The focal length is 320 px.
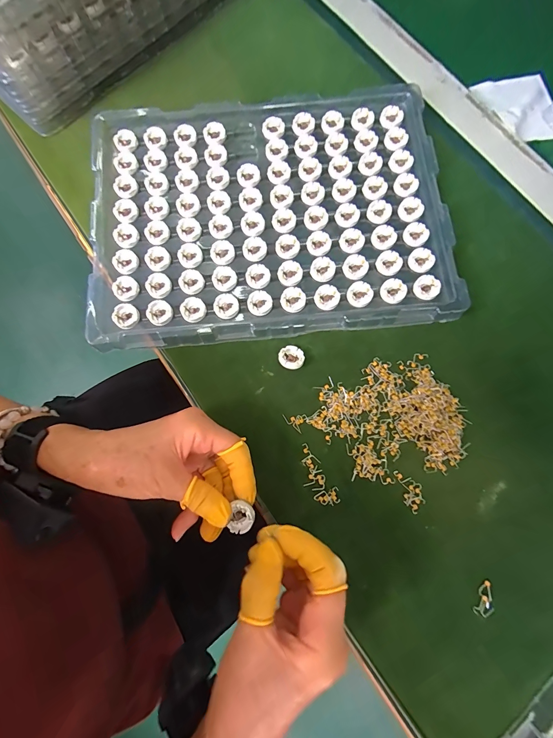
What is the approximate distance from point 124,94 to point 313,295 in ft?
1.072

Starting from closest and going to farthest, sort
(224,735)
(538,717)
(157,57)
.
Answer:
(224,735), (538,717), (157,57)

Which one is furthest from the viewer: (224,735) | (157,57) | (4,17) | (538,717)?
(157,57)

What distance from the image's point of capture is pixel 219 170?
324mm

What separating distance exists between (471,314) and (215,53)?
1.401ft

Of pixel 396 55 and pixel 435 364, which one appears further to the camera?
pixel 396 55

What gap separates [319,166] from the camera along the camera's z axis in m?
0.324

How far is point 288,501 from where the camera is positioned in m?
0.267

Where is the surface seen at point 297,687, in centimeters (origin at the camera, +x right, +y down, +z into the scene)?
(1.1, 17.1, 17.0)

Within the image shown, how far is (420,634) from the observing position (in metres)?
0.248

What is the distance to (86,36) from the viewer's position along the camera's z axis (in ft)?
1.053

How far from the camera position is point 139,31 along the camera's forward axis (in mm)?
342

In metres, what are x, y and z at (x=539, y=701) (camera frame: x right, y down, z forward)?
(0.196, 0.248, 0.236)

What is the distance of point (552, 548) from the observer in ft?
0.854

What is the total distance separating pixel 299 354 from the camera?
28.9 centimetres

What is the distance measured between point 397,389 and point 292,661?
20.7 cm

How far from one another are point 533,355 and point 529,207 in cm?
16.1

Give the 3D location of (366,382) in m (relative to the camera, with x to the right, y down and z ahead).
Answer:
(0.082, 0.013, 0.288)

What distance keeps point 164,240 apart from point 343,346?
0.203m

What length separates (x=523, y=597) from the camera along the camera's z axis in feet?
0.825

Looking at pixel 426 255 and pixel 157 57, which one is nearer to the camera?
pixel 426 255

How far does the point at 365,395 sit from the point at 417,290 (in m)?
0.112
